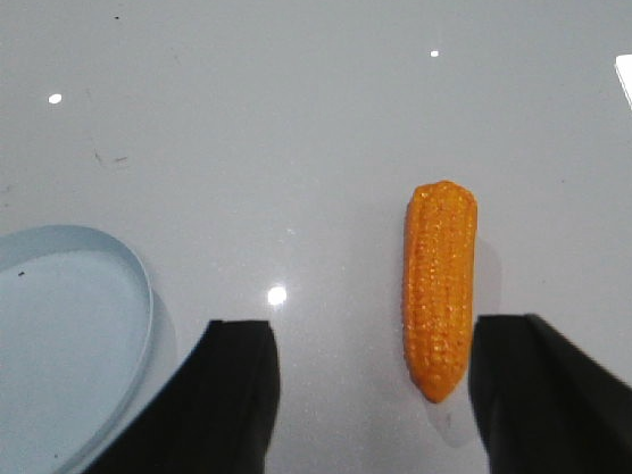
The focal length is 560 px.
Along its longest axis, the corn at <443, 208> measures 0.136 m.
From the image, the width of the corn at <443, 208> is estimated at 0.039 m.
